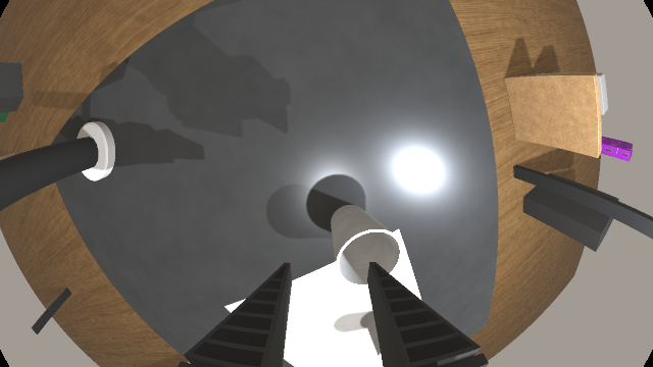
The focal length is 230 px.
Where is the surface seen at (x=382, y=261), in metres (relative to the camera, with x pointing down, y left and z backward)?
(0.092, -0.066, -0.253)

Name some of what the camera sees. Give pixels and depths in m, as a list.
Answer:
- cup (362,246): 0.293 m

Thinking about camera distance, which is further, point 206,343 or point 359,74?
point 359,74

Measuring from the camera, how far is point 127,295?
0.296 meters

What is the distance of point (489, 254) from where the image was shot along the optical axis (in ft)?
1.303

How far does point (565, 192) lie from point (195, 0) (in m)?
2.457

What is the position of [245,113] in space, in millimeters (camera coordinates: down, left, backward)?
(-85, 98, -256)

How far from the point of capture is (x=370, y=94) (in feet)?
0.894

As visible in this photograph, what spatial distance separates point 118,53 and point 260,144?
1398 mm

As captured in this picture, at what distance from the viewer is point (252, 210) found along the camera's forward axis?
29.0 centimetres

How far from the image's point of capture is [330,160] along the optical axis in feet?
0.946

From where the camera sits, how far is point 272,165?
0.915 feet

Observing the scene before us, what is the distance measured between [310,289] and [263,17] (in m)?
0.398

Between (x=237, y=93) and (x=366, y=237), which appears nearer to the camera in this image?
(x=237, y=93)

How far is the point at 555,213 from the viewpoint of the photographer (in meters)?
1.117

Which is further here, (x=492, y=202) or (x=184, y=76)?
(x=492, y=202)

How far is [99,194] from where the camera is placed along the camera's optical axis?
24.2 cm

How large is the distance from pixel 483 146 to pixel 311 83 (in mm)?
296
